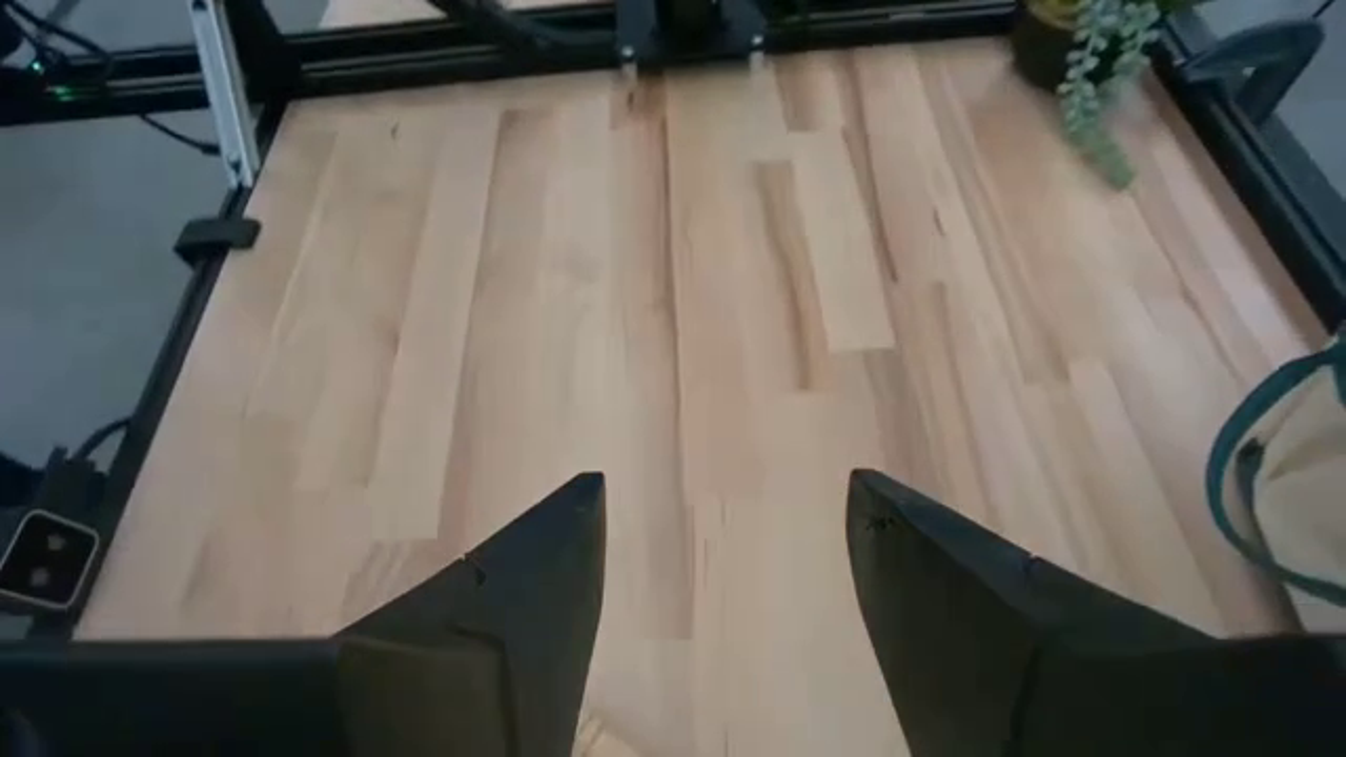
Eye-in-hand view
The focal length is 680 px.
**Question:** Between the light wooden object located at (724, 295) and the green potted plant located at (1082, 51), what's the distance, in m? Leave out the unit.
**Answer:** 0.309

